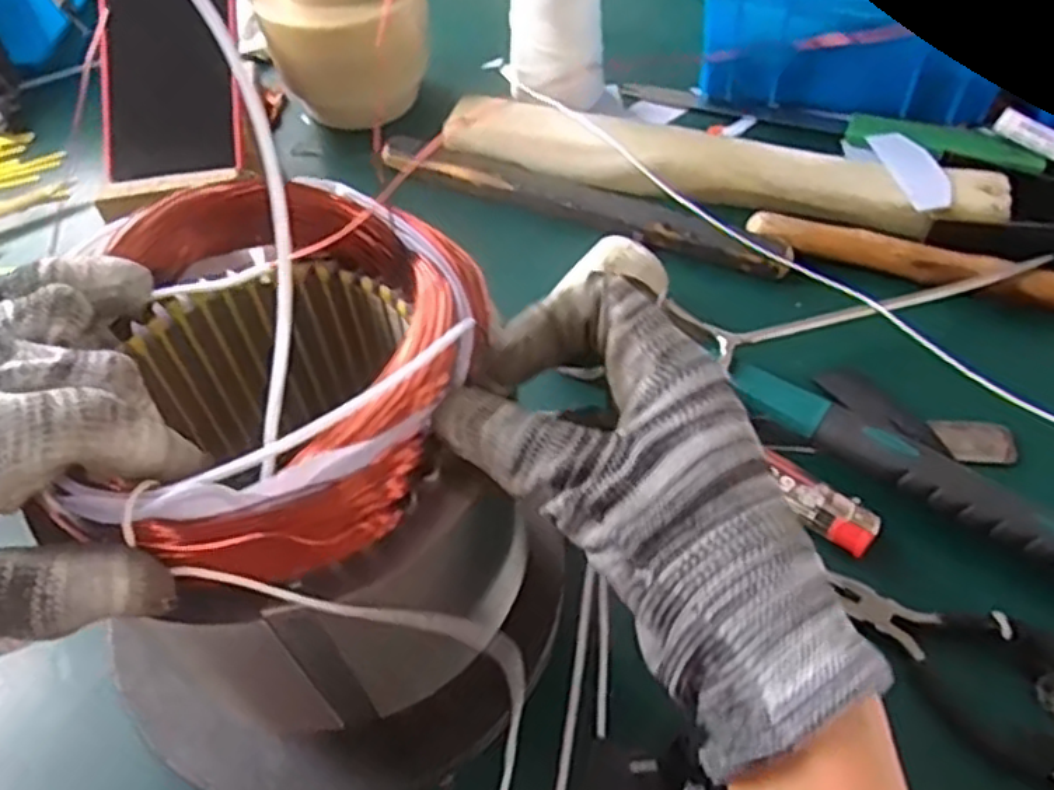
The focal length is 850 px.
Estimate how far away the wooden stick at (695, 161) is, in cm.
51.5
